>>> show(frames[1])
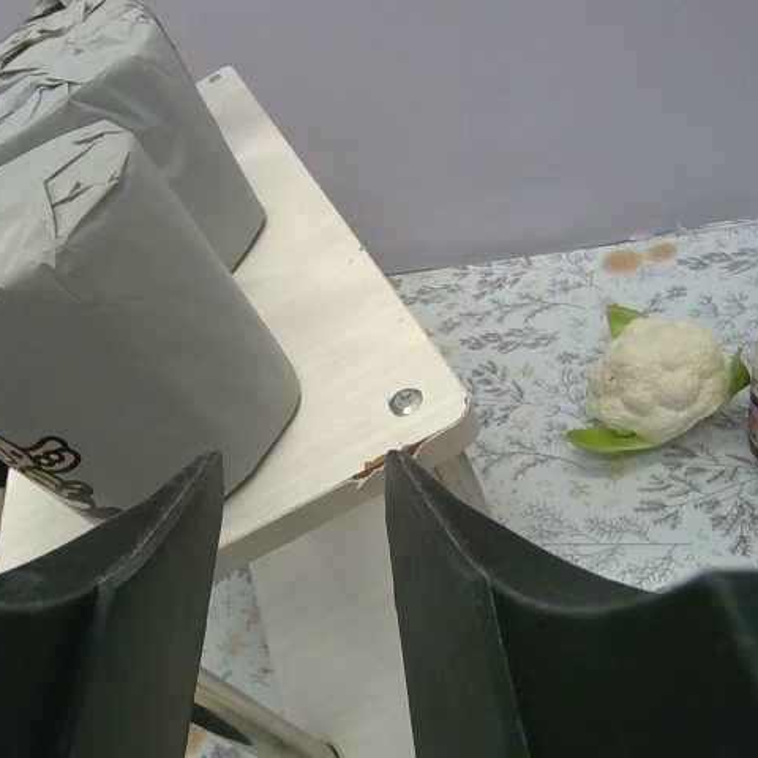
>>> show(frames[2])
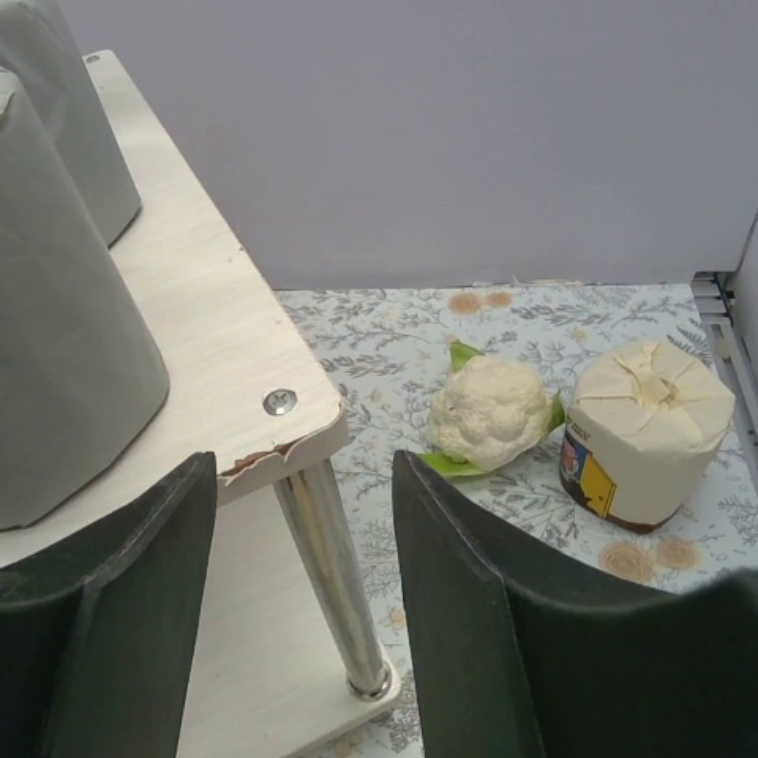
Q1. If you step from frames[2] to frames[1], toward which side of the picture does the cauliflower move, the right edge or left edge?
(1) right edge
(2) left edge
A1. (1)

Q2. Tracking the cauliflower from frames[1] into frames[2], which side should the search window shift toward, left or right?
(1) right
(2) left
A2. (2)

